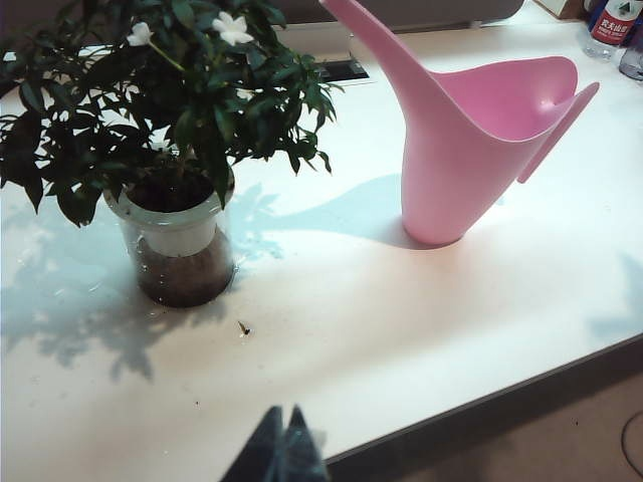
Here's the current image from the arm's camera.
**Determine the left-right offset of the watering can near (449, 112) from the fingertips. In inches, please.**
right 4.3

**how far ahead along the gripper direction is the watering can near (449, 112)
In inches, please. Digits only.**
13.3

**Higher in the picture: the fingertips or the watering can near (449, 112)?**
the watering can near (449, 112)

